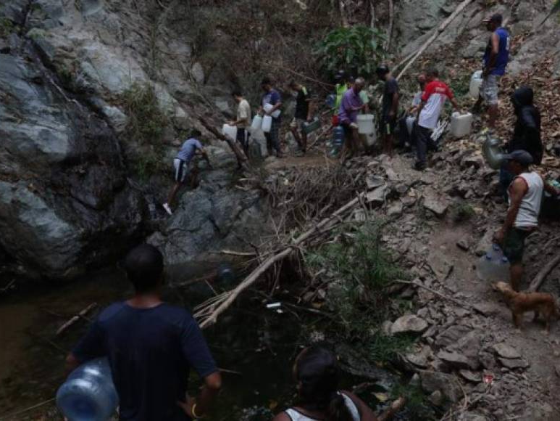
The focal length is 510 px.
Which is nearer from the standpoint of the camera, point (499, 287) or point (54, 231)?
point (499, 287)

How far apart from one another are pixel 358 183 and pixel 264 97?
9.66 ft

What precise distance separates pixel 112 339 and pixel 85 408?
695 mm

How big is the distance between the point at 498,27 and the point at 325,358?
23.6 feet

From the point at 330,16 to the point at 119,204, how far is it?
7770mm

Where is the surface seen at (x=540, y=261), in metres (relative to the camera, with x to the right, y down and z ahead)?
(2.92, 0.57, 5.64)

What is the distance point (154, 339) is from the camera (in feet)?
7.09

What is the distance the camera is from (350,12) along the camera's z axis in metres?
13.4

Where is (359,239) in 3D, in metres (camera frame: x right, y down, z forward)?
(0.95, 0.35, 6.02)

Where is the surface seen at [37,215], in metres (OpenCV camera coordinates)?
(-3.85, 0.09, 8.07)

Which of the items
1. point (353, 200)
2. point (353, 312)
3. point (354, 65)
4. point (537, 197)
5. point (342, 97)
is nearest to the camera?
point (537, 197)

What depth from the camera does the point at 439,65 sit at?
35.2 ft

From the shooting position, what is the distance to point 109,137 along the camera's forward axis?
9.71 m

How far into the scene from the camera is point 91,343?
2.35 meters

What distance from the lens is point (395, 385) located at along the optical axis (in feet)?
16.8

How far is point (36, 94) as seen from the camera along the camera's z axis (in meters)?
9.06

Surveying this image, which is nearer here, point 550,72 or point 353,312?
point 353,312

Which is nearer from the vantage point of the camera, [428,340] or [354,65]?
[428,340]

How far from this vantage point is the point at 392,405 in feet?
14.8

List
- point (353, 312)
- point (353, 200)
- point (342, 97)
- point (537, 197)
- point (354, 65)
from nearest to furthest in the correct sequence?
point (537, 197)
point (353, 312)
point (353, 200)
point (342, 97)
point (354, 65)

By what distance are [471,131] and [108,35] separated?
26.4 feet

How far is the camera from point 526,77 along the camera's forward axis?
350 inches

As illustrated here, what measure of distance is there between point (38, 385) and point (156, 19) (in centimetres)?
983
